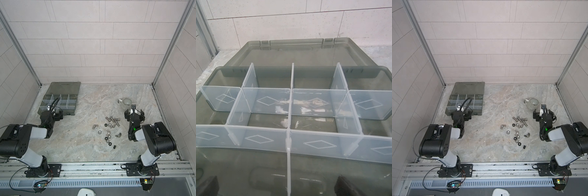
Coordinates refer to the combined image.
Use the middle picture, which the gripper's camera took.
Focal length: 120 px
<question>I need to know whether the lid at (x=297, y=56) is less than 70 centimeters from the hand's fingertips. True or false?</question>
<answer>true</answer>
